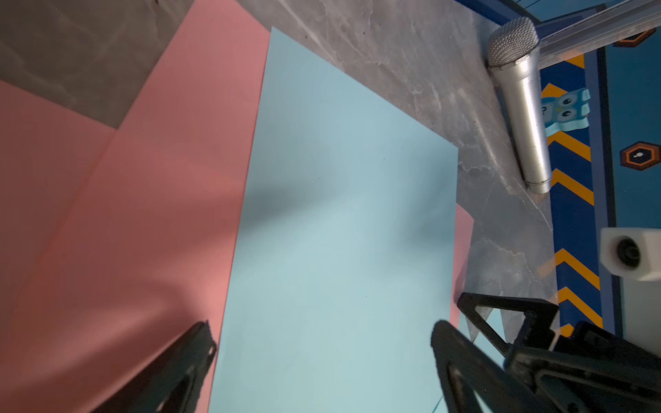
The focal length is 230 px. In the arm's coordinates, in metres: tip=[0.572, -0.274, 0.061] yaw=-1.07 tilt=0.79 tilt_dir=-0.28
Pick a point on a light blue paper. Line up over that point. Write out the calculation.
Light blue paper: at (338, 297)
Where the gripper would land: (282, 305)
Gap right in the image ≈ 0.039 m
Gap up in the image ≈ -0.003 m
Image right, in the arm's axes = (cos(yaw), sin(yaw)) = (cos(-1.07), sin(-1.07)) = (0.480, -0.877)
Image up, in the arm's axes = (-sin(yaw), cos(yaw)) = (0.877, 0.480)
Move = gap right × image right + gap up × image up = 0.039 × (0.480, -0.877) + (-0.003) × (0.877, 0.480) = (0.016, -0.036) m
New position = tip + move = (0.572, -0.274) + (0.016, -0.036) = (0.588, -0.310) m
Distance to move = √(0.016² + (-0.036)²) = 0.039 m
Lined up to begin with (within 0.02 m)? 0.039 ≥ 0.02, so no
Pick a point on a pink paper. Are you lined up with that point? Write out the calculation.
Pink paper: at (132, 277)
Where the gripper would land: (282, 305)
Gap right in the image ≈ -0.064 m
Gap up in the image ≈ 0.024 m
Image right, in the arm's axes = (cos(yaw), sin(yaw)) = (cos(-1.07), sin(-1.07)) = (0.480, -0.877)
Image up, in the arm's axes = (-sin(yaw), cos(yaw)) = (0.877, 0.480)
Move = gap right × image right + gap up × image up = -0.064 × (0.480, -0.877) + 0.024 × (0.877, 0.480) = (-0.010, 0.068) m
New position = tip + move = (0.572, -0.274) + (-0.010, 0.068) = (0.562, -0.206) m
Distance to move = √((-0.010)² + 0.068²) = 0.069 m
Lined up (within 0.02 m)? 0.069 ≥ 0.02, so no
